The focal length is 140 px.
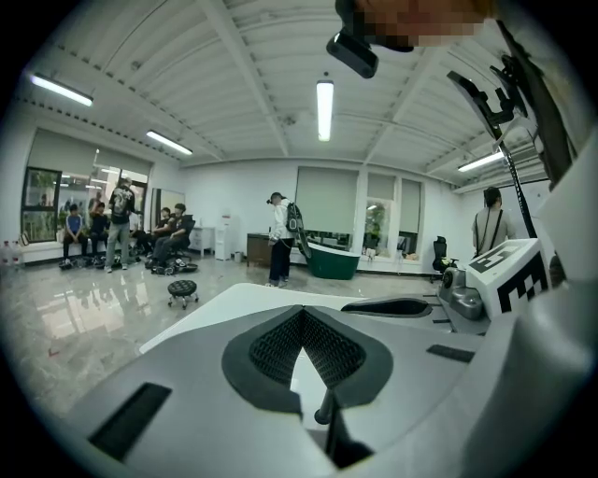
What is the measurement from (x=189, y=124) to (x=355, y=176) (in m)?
4.027

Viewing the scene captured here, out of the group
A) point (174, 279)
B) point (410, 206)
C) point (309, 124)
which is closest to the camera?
point (174, 279)

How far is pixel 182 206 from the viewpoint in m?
2.601

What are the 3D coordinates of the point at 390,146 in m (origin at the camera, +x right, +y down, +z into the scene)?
(1.921, -1.976, 2.454)

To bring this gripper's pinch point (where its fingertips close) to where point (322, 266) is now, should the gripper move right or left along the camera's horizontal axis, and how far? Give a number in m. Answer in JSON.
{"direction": "right", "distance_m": 0.427}

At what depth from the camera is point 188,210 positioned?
3.799m

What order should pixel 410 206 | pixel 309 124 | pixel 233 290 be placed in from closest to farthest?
pixel 233 290 → pixel 309 124 → pixel 410 206

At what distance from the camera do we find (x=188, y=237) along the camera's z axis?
2.696 metres

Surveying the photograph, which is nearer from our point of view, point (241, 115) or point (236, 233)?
point (241, 115)

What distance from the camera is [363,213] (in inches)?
131.72

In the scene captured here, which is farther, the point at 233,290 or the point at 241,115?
the point at 241,115

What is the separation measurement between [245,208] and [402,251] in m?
4.372

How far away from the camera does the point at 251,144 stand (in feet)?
9.849

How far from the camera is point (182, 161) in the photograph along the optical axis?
3.534m

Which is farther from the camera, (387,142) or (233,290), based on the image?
(387,142)

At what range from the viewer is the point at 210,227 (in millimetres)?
3585

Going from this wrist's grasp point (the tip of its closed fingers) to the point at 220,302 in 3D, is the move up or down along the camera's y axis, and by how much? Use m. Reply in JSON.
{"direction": "down", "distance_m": 0.293}

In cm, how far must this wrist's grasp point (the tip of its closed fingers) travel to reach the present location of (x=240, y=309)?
78.1

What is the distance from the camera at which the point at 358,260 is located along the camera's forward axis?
279.2 centimetres

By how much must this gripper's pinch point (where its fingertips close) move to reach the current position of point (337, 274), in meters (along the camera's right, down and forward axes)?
(0.750, 0.737, 2.729)

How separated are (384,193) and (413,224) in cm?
119.8

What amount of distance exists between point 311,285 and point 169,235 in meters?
3.207

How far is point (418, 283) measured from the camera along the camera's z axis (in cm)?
268.9

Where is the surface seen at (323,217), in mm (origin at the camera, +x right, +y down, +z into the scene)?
(571, -511, 3547)

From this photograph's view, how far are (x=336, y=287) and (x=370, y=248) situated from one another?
163.3cm

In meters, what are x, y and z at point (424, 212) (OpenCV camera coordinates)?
(3.321, -0.667, 3.073)

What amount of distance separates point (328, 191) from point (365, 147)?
54.90 inches
